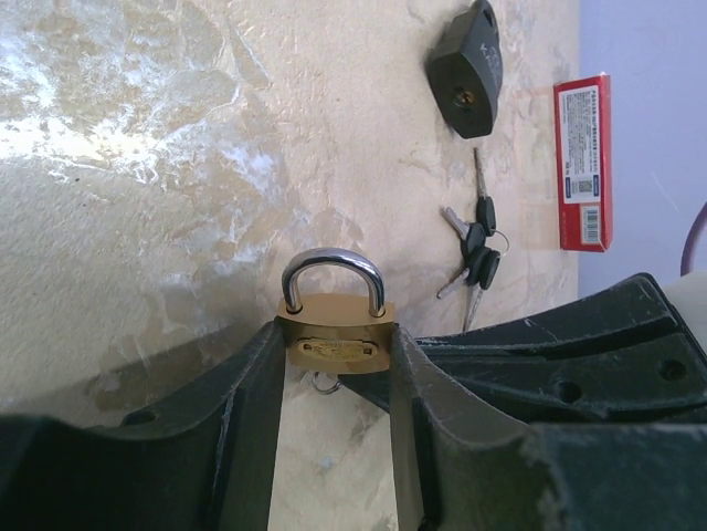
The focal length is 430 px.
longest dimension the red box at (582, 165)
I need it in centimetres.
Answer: 18.5 centimetres
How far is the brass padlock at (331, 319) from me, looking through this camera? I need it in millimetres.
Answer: 136 millimetres
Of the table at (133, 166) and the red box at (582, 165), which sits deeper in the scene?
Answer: the red box
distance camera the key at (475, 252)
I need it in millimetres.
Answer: 292 millimetres
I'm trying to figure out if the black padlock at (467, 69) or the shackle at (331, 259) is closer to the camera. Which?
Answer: the shackle
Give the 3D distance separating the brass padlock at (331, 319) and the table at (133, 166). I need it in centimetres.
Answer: 7.2 centimetres
